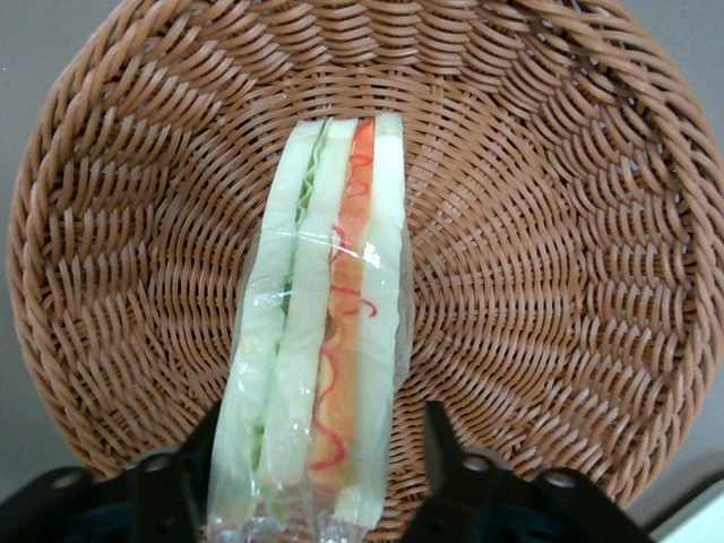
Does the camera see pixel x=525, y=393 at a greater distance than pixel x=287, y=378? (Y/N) Y.
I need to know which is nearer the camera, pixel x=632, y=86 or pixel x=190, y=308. That's pixel x=632, y=86.
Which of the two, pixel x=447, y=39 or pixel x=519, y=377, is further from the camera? Farther: pixel x=519, y=377
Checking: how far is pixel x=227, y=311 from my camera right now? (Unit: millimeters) Pixel x=227, y=311 sits about 223 millimeters away.
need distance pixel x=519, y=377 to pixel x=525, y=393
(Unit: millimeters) Around 11 millimeters, point to point.
